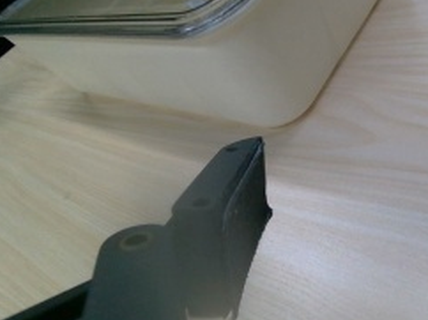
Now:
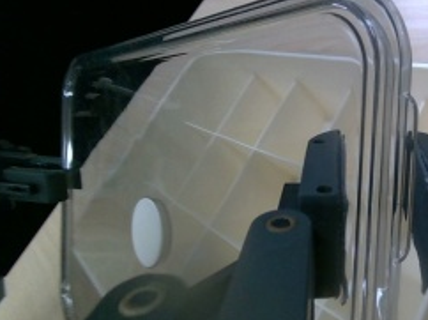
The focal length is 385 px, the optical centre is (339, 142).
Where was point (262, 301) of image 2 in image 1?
on the gripper
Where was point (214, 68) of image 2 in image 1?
out of view
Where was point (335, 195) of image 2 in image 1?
on the gripper
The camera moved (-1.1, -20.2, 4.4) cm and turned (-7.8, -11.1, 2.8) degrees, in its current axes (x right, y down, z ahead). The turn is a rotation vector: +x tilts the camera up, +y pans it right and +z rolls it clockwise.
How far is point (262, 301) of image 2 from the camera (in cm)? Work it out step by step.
In image 1: it moves with the camera, so can't triangulate
Depth by eye ≈ 5.4 cm
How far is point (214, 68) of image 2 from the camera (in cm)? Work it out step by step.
In image 1: out of view, so can't triangulate
Depth by eye ≈ 26.9 cm
